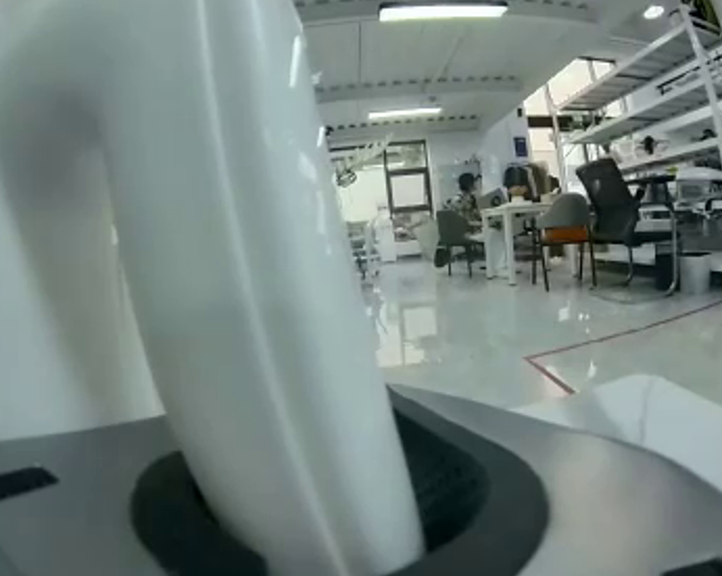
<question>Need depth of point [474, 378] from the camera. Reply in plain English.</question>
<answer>1.33 metres from the camera.</answer>
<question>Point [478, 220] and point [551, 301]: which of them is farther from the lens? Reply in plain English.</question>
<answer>I'd go with point [478, 220].</answer>
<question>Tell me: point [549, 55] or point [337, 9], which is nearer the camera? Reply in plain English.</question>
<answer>Going with point [337, 9].</answer>
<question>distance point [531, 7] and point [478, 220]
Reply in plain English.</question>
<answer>I'd say 2.44 metres.</answer>
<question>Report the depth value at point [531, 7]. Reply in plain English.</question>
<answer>Depth: 2.24 metres.</answer>
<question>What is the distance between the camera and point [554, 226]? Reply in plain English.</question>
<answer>That's 2.32 metres.</answer>
